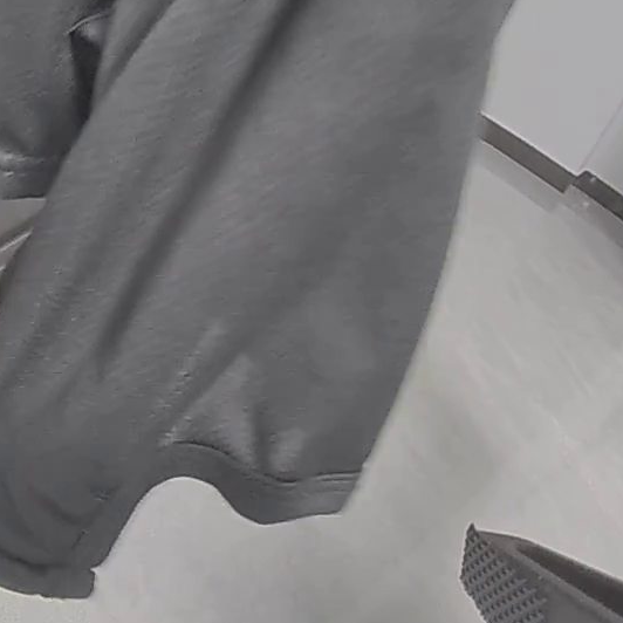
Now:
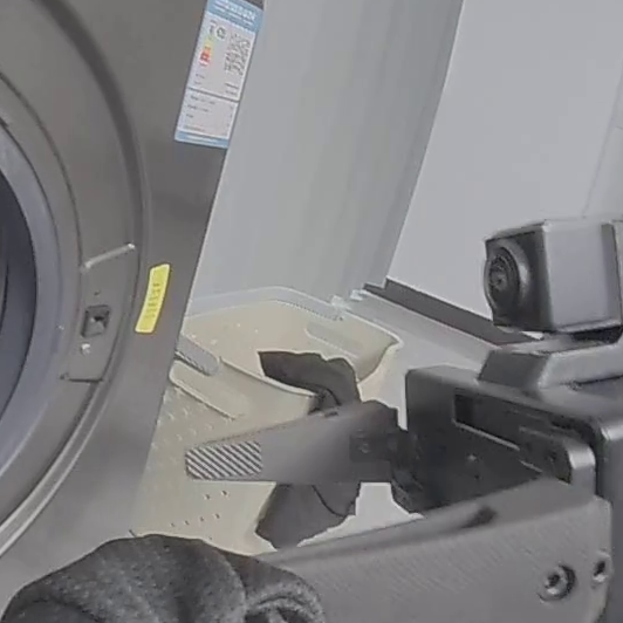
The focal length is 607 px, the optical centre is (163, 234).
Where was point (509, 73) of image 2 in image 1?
out of view
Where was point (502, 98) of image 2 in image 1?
out of view
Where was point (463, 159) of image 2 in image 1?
out of view
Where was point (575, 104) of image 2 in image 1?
out of view
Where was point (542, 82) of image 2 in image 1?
out of view
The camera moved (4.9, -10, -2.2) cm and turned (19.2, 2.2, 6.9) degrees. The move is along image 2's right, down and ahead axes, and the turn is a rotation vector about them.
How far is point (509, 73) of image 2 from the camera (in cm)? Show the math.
Match in image 1: out of view, so can't triangulate
Depth ≈ 221.1 cm
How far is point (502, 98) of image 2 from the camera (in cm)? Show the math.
Match in image 1: out of view, so can't triangulate
Depth ≈ 223.5 cm
